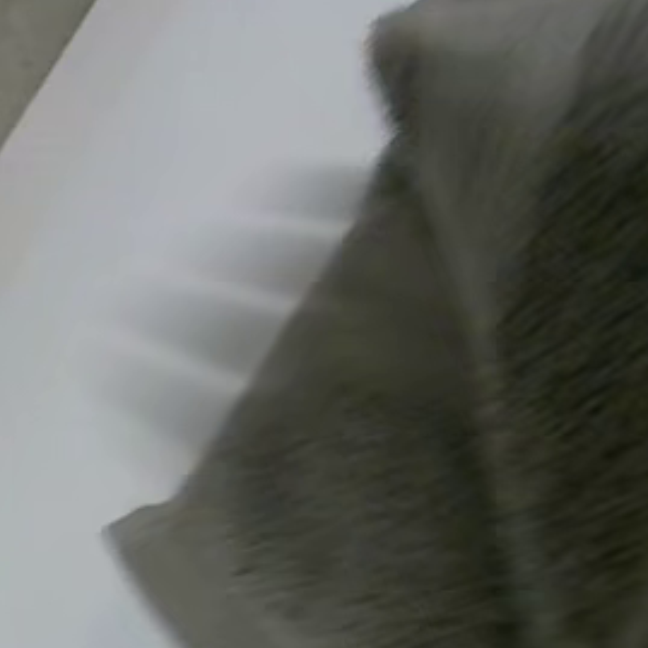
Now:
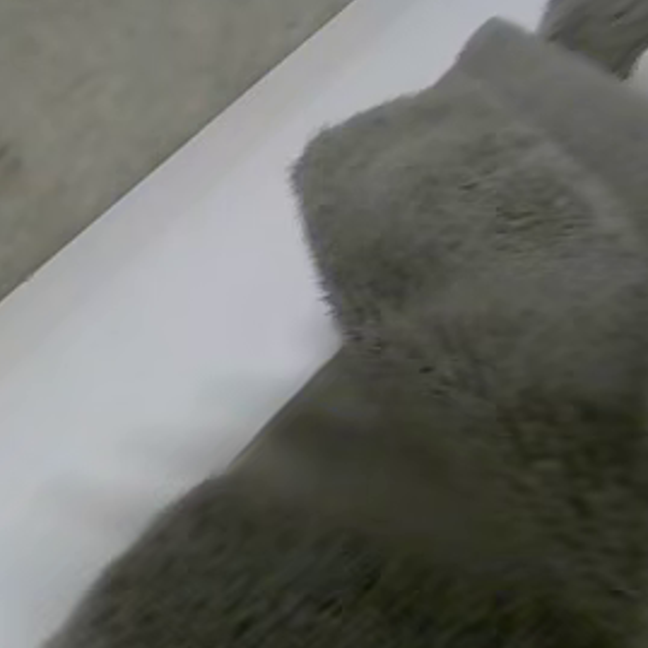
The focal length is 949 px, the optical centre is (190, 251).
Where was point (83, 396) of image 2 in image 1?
out of view
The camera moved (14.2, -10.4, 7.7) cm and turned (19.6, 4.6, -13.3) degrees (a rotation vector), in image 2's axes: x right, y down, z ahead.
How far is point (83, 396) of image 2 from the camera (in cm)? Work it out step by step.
Match in image 1: out of view, so can't triangulate
Depth ≈ 36.0 cm
